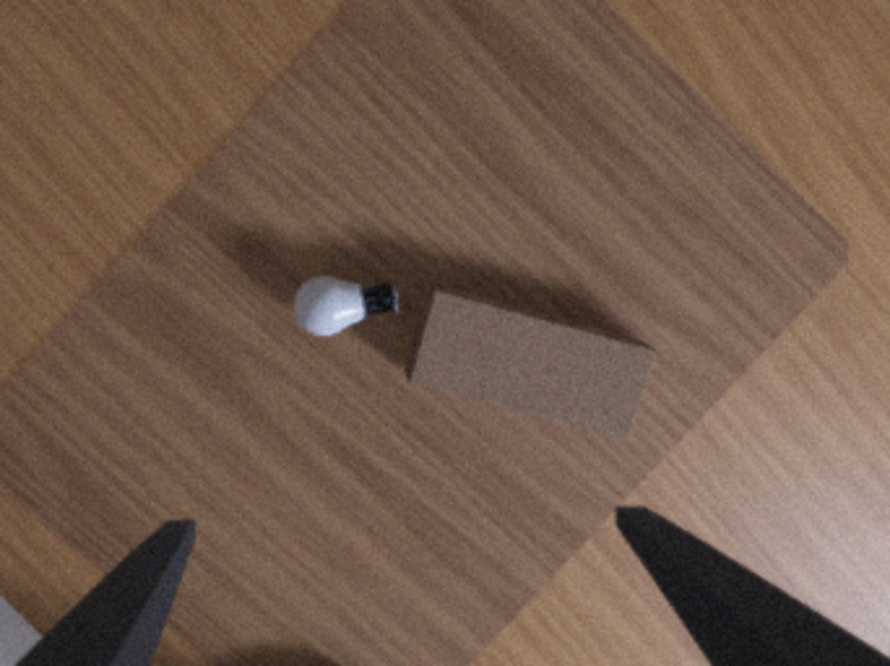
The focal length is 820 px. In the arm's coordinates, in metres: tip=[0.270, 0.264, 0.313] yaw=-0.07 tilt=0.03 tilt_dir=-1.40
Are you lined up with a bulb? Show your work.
Bulb: pixel (339, 303)
Where the gripper would land: (361, 286)
Error right in the image ~ -0.011 m
Error up in the image ~ -0.007 m
Image right, in the arm's axes = (cos(yaw), sin(yaw)) = (cos(-0.07), sin(-0.07)) = (0.998, -0.070)
Image up, in the arm's axes = (-sin(yaw), cos(yaw)) = (0.070, 0.998)
Move = error right * image right + error up * image up = -0.011 * (0.998, -0.070) + (-0.007) * (0.070, 0.998) = (-0.011, -0.006) m
Target = tip + move = (0.270, 0.264) + (-0.011, -0.006) = (0.259, 0.258) m
Length of the move = sqrt((-0.011)**2 + (-0.006)**2) = 0.013 m
Lined up (within 0.02 m)? 0.013 < 0.02, so yes
